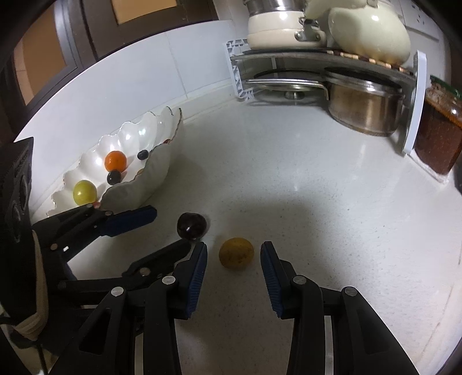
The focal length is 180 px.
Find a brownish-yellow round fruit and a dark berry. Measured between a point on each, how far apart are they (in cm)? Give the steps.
Brownish-yellow round fruit: pixel (236, 251), depth ≈ 13.0 cm
Dark berry: pixel (191, 226), depth ≈ 15.6 cm
Gap across the image ≈ 4.3 cm
Depth gap = 15.6 - 13.0 = 2.6 cm
Total distance = sqrt(gap across the image^2 + depth gap^2) = sqrt(4.3^2 + 2.6^2) = 5.0 cm
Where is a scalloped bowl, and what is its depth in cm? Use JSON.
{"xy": [148, 134], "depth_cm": 31.4}
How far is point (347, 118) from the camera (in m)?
0.24
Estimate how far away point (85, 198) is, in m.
0.22
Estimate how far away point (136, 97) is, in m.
0.33
